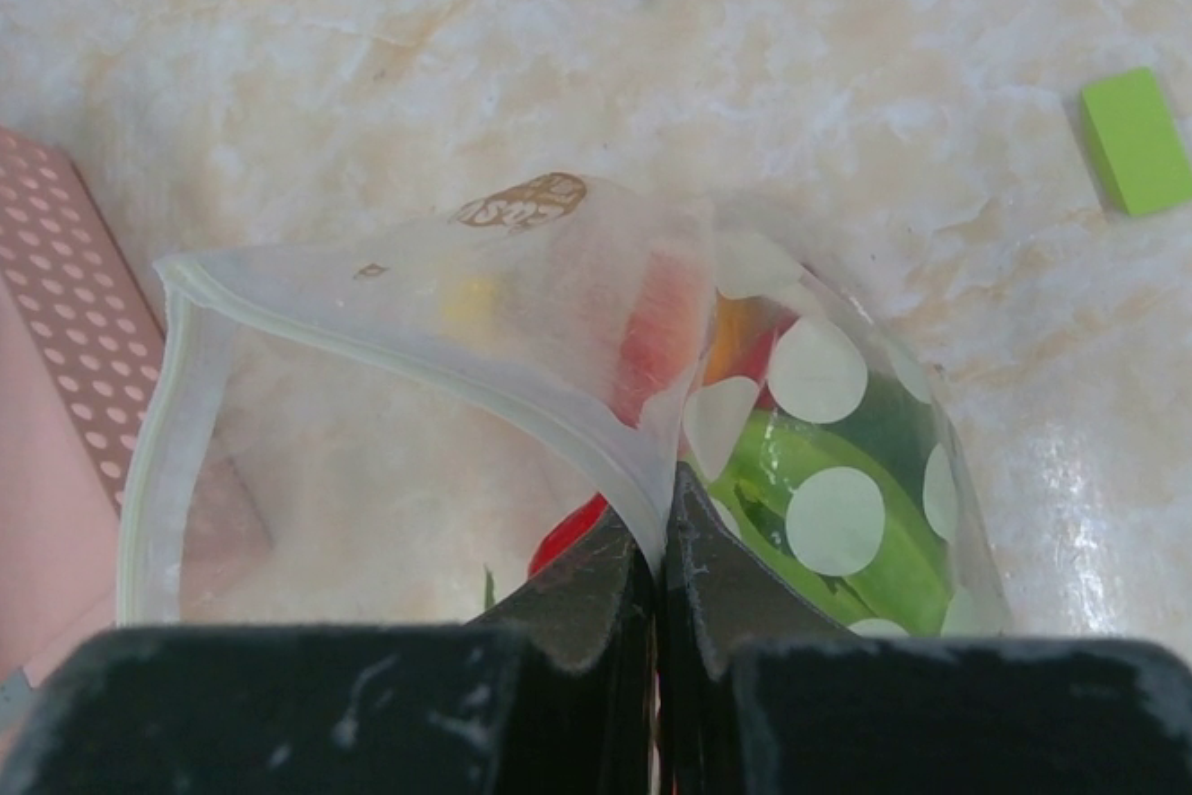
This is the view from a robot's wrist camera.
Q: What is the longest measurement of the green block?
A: 5.4 centimetres.
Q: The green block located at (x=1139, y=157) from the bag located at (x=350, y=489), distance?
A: 36.1 centimetres.
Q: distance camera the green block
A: 28.5 centimetres.
